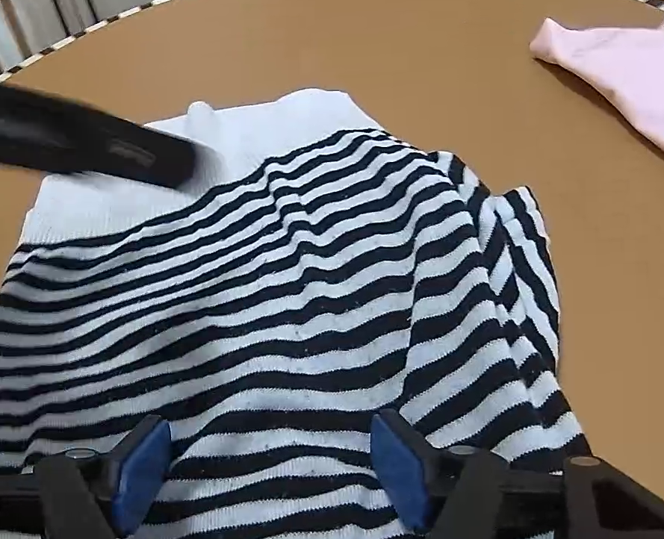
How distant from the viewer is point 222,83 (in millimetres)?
394

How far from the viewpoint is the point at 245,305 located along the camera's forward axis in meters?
0.21

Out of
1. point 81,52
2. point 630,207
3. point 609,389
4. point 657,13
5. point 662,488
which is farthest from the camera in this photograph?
point 81,52

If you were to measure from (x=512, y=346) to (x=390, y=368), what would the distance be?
4.1 cm

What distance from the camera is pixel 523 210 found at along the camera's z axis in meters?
0.23

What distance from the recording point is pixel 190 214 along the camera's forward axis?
263mm

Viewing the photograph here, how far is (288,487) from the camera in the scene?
155 millimetres

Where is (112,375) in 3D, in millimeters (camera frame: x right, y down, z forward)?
(-83, 40, 196)

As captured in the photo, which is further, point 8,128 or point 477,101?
point 477,101

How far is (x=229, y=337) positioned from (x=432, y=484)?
11.9 centimetres

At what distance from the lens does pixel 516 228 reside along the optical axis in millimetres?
225

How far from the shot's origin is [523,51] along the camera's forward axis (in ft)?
1.24

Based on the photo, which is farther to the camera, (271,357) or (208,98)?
(208,98)

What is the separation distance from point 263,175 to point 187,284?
0.07 m

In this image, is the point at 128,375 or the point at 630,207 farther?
the point at 630,207

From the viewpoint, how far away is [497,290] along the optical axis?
7.67 inches

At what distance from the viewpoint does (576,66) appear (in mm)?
323

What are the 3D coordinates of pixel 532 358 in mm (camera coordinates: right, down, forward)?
(64, 28, 169)

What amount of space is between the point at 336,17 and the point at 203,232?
30.6cm

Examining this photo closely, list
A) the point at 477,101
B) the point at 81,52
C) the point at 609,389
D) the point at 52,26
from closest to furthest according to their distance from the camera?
the point at 609,389 < the point at 477,101 < the point at 81,52 < the point at 52,26

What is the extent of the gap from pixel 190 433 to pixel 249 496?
3.2 cm

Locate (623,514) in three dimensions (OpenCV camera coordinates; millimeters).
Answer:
(49, 39, 75)

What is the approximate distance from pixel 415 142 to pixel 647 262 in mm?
142
